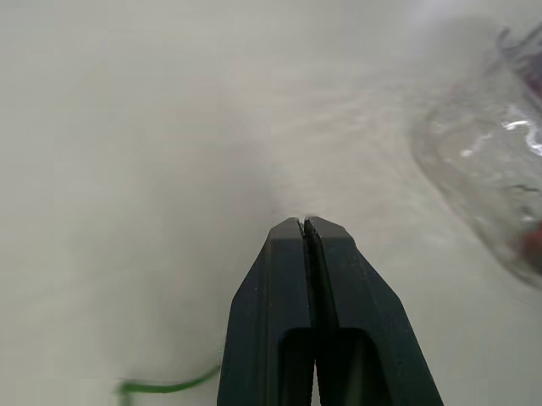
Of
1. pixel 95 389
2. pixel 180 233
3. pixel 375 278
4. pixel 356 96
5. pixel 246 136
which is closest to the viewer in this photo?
pixel 375 278

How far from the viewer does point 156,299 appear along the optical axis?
0.119 metres

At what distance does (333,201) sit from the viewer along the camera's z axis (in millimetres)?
171

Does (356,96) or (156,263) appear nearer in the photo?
(156,263)

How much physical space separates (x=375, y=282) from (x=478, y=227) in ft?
0.568

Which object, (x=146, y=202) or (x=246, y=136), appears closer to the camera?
(x=146, y=202)

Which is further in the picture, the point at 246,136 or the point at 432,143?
the point at 432,143

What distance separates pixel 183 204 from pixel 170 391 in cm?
7.0

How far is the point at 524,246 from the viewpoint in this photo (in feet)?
0.684

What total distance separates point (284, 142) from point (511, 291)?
0.502 feet

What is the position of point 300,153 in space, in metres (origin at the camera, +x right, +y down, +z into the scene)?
(0.015, -0.026, 0.179)

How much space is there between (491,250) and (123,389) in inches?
8.01

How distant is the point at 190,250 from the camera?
132 mm

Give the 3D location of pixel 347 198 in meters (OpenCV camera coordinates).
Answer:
(0.040, -0.002, 0.176)

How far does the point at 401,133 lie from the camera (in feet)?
0.718

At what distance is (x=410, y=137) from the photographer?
22.0cm

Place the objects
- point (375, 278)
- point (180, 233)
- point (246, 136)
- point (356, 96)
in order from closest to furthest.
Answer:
point (375, 278), point (180, 233), point (246, 136), point (356, 96)

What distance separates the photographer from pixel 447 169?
21.9cm

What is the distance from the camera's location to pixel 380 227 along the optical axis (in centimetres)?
17.5

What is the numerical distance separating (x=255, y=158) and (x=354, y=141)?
0.224 feet

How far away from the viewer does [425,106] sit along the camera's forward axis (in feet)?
0.791

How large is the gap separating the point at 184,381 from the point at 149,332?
2.0 centimetres

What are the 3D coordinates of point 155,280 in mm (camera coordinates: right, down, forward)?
(-43, 29, 122)
